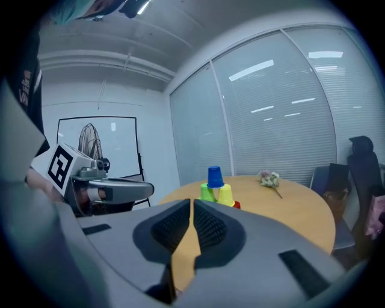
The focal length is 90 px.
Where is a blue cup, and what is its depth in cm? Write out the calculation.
Pixel: (214, 177)
Endpoints: (215, 166), (215, 188)
Apparent size = 188 − 166 = 22 px
True size ≈ 8.7 cm
Depth = focal length × true size ÷ apparent size = 90 × 8.7 ÷ 22 = 35.6 cm
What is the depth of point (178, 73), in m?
1.542
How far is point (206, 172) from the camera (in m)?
1.287
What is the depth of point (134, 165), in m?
1.211
